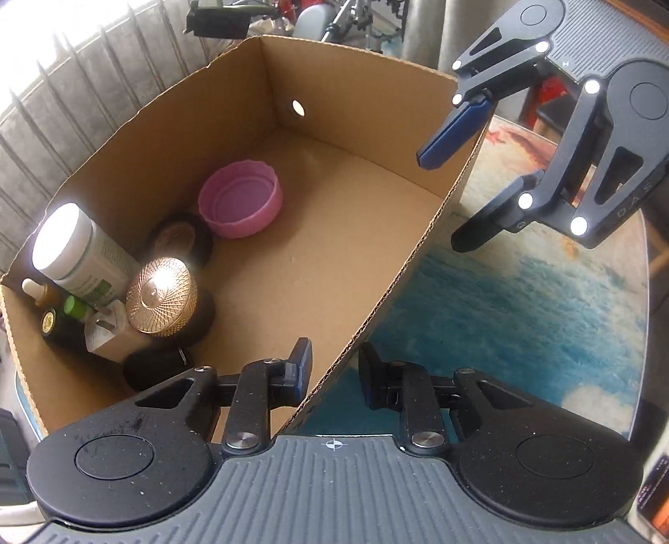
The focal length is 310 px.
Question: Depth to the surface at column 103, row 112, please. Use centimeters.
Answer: 89.8 cm

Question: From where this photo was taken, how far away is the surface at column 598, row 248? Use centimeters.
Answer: 21.8 cm

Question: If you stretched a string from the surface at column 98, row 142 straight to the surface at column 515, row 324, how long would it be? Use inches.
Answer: 59.6 in

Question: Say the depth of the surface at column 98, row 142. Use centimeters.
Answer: 96.4 cm

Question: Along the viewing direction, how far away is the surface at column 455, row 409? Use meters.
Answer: 0.078 m

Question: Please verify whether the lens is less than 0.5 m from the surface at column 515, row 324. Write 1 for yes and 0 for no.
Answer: 1

